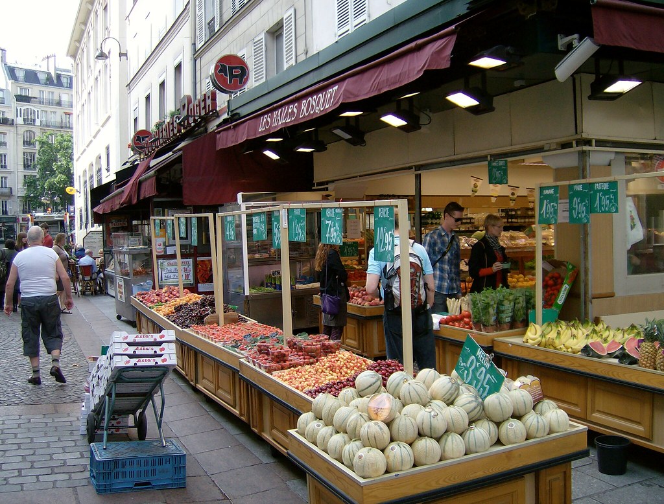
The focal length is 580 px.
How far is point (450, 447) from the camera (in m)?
3.27
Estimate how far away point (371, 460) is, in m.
3.06
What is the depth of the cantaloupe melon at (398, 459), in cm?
314.1
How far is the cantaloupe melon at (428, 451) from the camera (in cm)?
320.3
